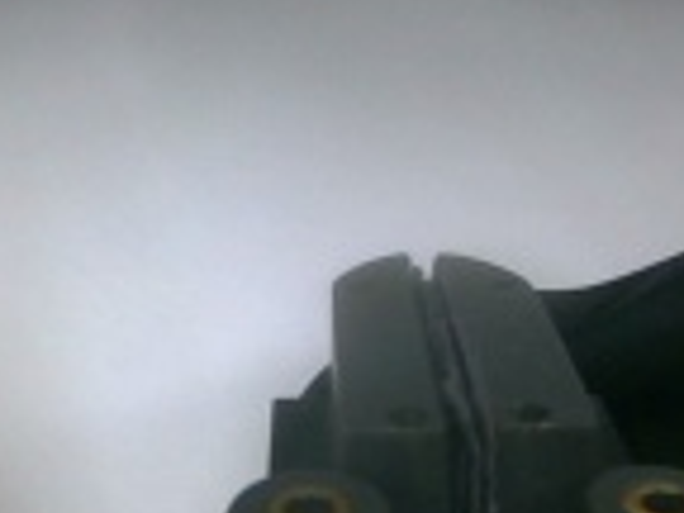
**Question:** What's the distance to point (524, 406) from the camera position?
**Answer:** About 8.4 cm.

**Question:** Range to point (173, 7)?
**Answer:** About 19.4 cm.

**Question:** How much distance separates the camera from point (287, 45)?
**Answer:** About 19.3 cm.

